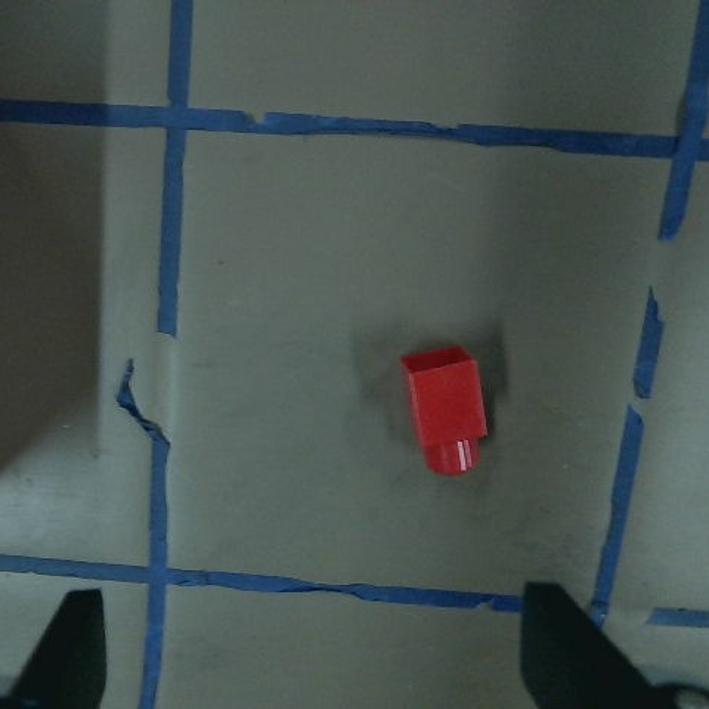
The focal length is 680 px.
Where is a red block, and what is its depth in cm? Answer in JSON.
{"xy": [448, 409], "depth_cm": 31.3}
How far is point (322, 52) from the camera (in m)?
0.312
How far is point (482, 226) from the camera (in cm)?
32.5
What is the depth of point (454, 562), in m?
0.363
